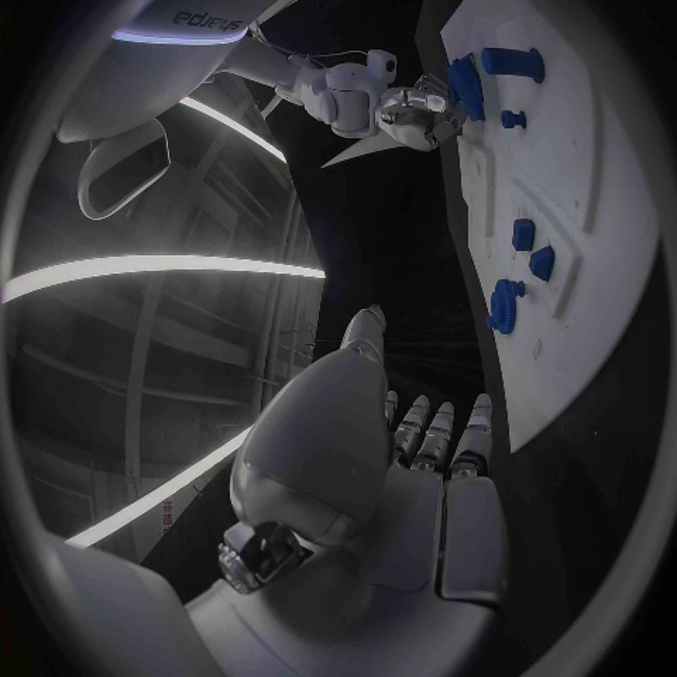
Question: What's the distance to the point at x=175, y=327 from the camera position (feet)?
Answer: 4.7 feet

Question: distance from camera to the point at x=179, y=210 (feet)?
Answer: 5.3 feet

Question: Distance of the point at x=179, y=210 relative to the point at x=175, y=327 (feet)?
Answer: 3.9 feet

